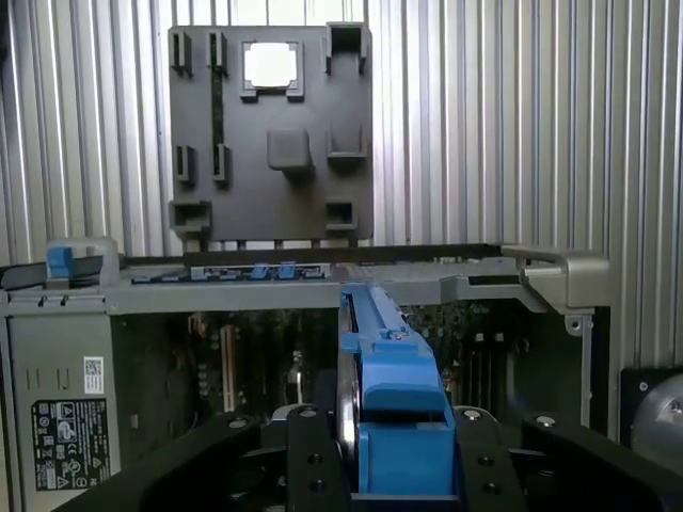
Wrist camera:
Q: Checking: how far is the point at column 64, row 464 from my camera right now?
Options: 0.706 meters | 1.111 meters | 0.286 meters | 0.449 meters
A: 0.286 meters
Q: Checking: how far is the point at column 662, row 243 from my camera right now?
Options: 0.463 meters | 0.910 meters | 0.649 meters
A: 0.463 meters
Q: Checking: how far is the point at column 132, row 457 from my camera right now?
Options: 0.609 meters | 0.303 meters
A: 0.303 meters
